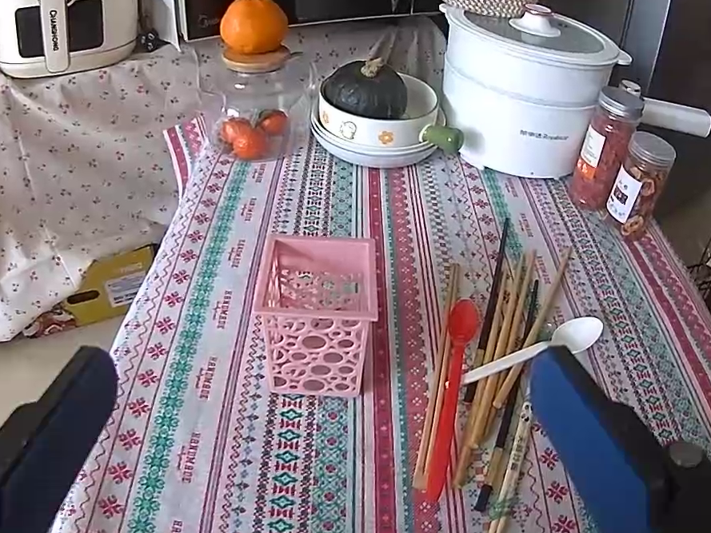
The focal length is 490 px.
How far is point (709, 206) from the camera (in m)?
1.08
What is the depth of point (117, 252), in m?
0.71
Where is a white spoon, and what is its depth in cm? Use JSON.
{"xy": [585, 328], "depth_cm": 38.3}
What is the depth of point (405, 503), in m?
0.28
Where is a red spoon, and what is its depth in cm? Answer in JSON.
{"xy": [461, 328], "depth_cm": 39.8}
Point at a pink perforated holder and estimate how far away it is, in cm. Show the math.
Position in the image: (318, 288)
Edge pixels: (312, 393), (319, 237)
Size in pixels = sqrt((319 - 312)^2 + (393 - 237)^2) = 156 px
Real size ≈ 11.6 cm
Depth = focal length * real size / size in pixels = 490 * 11.6 / 156 = 36.4 cm
